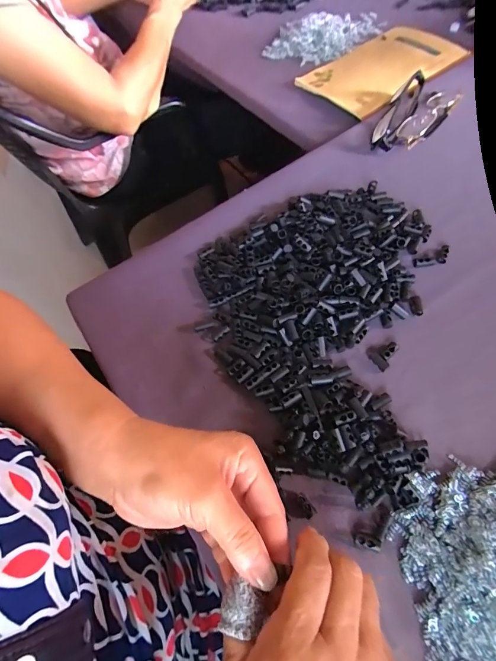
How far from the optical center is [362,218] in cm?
37.2

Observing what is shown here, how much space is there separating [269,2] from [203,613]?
3.158 feet

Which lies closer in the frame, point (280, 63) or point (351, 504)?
point (351, 504)

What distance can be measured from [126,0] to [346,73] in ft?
1.63

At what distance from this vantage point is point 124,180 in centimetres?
73.8

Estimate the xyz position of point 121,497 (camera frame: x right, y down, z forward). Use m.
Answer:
(-0.073, 0.097, 0.204)

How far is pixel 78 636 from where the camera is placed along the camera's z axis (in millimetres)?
181

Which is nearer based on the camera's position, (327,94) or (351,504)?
(351,504)

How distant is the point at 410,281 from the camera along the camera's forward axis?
34.5 centimetres

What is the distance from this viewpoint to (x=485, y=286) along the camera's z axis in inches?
13.58

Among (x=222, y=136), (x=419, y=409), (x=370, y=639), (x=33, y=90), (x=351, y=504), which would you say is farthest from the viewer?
(x=222, y=136)

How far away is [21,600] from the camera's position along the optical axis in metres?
0.16

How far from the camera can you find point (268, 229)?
371mm

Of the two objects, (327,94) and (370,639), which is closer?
(370,639)

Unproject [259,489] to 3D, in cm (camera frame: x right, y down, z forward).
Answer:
(0.7, 9.8, 21.8)

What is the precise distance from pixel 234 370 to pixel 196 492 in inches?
5.53

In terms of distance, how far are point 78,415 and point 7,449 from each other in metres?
0.04

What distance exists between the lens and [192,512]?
0.19 metres

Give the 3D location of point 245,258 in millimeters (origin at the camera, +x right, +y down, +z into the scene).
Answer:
(-3, -74, 363)

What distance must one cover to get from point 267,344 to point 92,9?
0.85 meters

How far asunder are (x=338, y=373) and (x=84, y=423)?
0.660 feet

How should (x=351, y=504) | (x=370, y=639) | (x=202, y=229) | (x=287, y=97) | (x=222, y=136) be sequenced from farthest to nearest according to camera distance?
1. (x=222, y=136)
2. (x=287, y=97)
3. (x=202, y=229)
4. (x=351, y=504)
5. (x=370, y=639)

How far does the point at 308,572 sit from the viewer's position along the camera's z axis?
181mm
